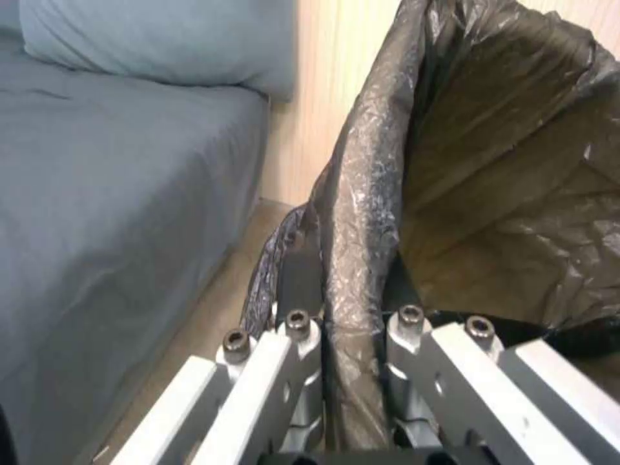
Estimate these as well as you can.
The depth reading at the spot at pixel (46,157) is 43.0 centimeters.
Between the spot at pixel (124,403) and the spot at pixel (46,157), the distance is 27.2 centimeters.
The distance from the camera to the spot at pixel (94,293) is 33.8 centimeters.
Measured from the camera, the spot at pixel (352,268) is 10.8 centimeters away.
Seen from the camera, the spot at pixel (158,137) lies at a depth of 51.4 centimeters.
